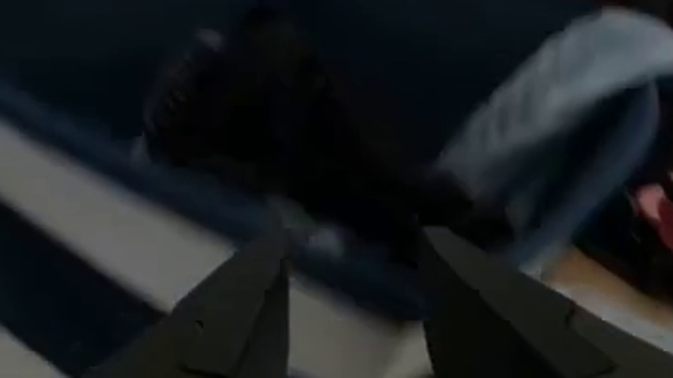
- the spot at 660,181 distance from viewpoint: 0.679 meters
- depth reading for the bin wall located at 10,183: 0.173 meters
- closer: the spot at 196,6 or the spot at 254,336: The spot at 254,336
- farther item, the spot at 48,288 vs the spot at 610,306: The spot at 610,306
